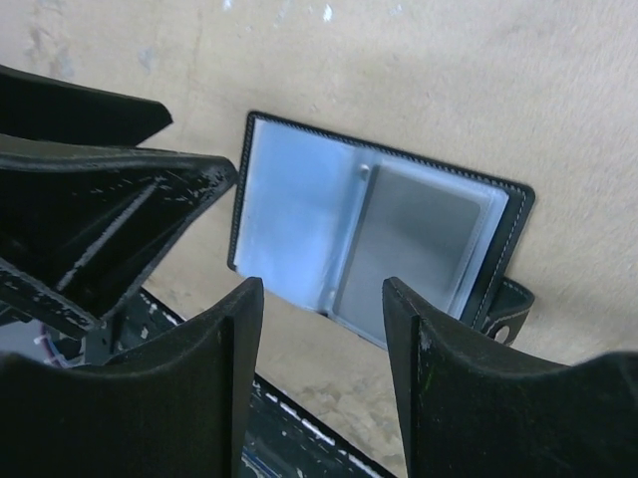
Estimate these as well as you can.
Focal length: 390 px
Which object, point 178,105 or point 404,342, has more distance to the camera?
Point 178,105

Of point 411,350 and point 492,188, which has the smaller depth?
Point 411,350

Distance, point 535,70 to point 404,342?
12.5 centimetres

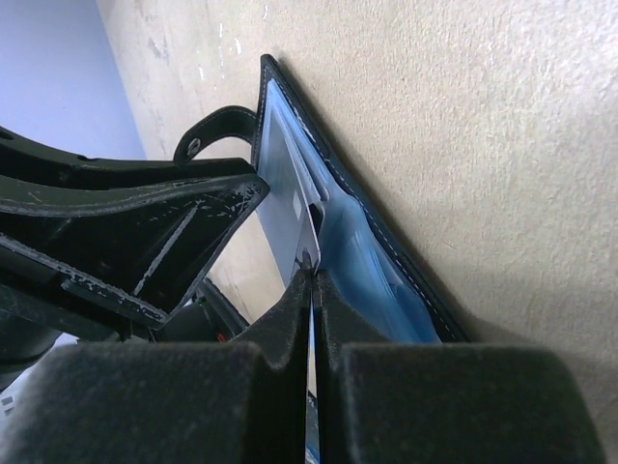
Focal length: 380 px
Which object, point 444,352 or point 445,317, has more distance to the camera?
Point 445,317

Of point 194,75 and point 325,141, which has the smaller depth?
Point 325,141

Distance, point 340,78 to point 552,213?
8.0 centimetres

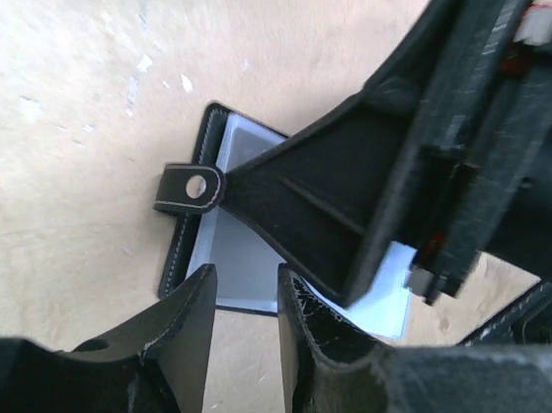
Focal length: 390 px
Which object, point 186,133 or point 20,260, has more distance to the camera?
Point 186,133

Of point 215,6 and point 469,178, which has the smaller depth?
Point 469,178

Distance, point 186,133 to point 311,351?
14.9 centimetres

